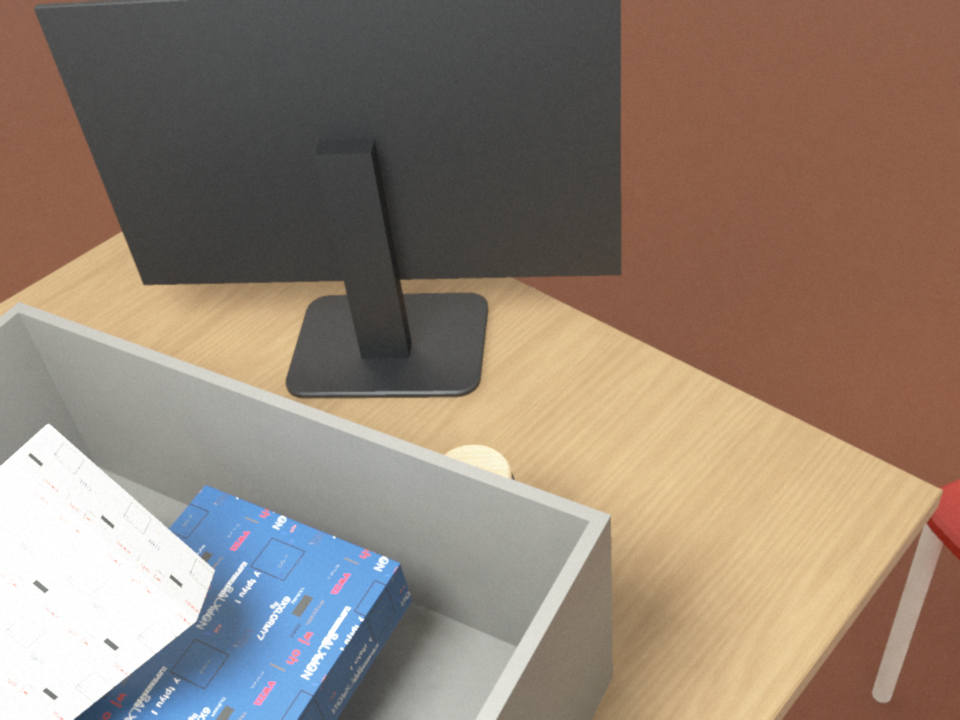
Query: How far is the monitor near (x=356, y=160) from where the picture was taken?
A. 103 cm
B. 234 cm
C. 354 cm
D. 155 cm
Result: A.
Query: From the camera's point of view, is the spot at (x=443, y=4) or the spot at (x=308, y=215) farther away?
A. the spot at (x=308, y=215)
B. the spot at (x=443, y=4)
Result: A.
Query: What's the distance from my viewpoint to the spot at (x=603, y=589)?
A. 80 cm
B. 40 cm
Result: A.
Query: How much farther from the viewer is the spot at (x=149, y=153) than the spot at (x=318, y=548)?
A. 30 cm
B. 21 cm
C. 62 cm
D. 43 cm
Result: B.
